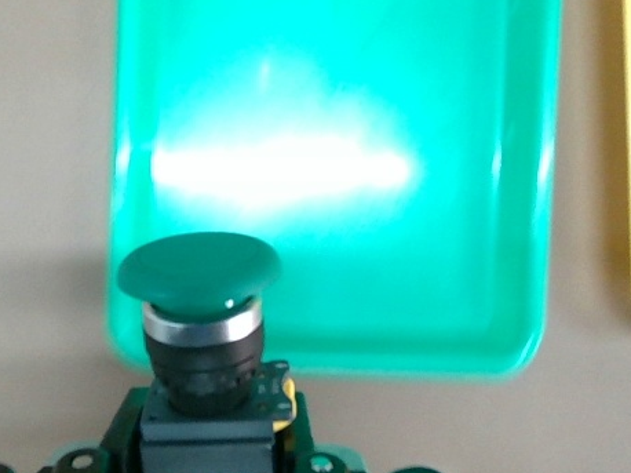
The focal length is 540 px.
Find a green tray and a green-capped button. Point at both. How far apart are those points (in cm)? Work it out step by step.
Green tray: pixel (338, 59), depth ~ 32.1 cm
Green-capped button: pixel (193, 275), depth ~ 12.7 cm
Gap across the image ~ 13.0 cm
Depth gap = 32.1 - 12.7 = 19.4 cm
Straight-line distance = sqrt(gap across the image**2 + depth gap**2) = sqrt(13.0**2 + 19.4**2) = 23.4 cm
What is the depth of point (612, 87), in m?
0.328
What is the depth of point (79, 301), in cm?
31.9
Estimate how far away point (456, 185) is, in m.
0.326
